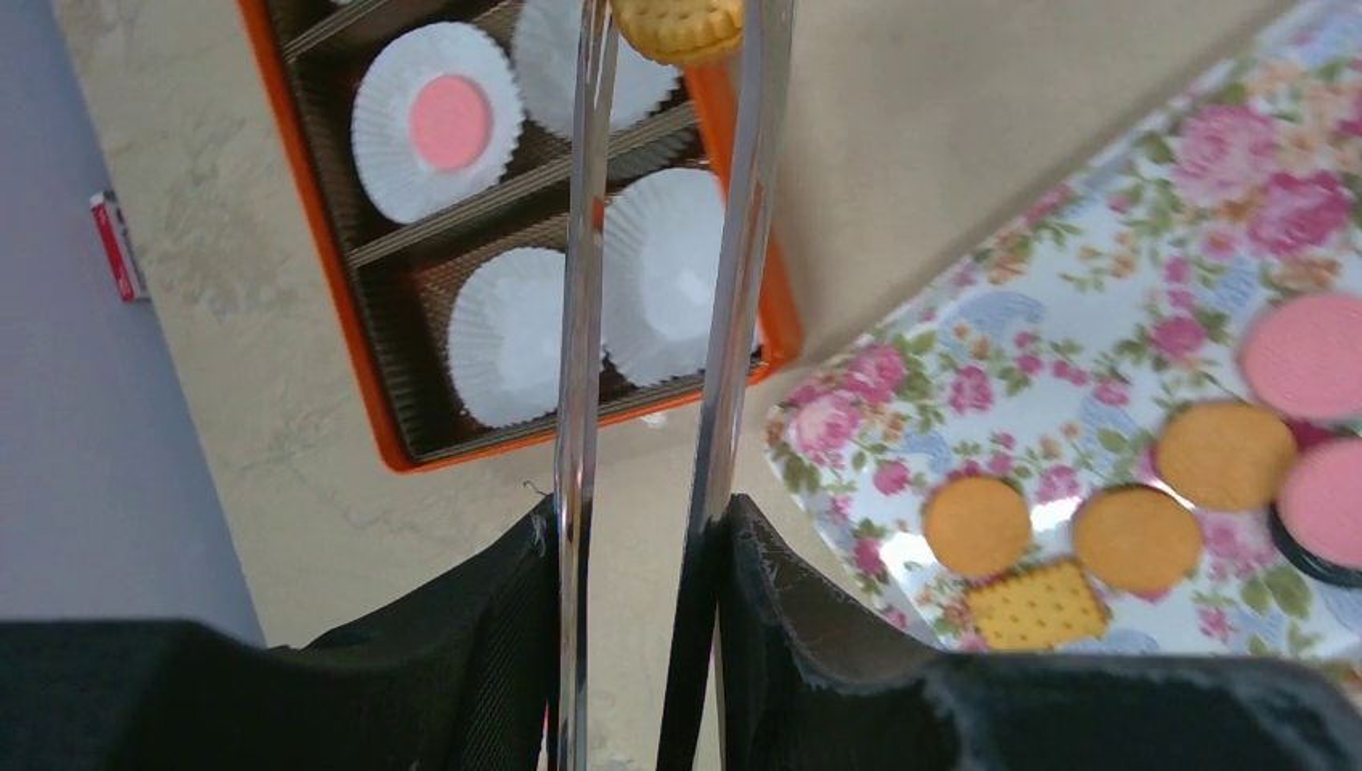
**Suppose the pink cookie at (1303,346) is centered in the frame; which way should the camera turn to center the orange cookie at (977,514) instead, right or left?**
left

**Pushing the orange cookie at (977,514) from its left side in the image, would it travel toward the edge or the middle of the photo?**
the edge

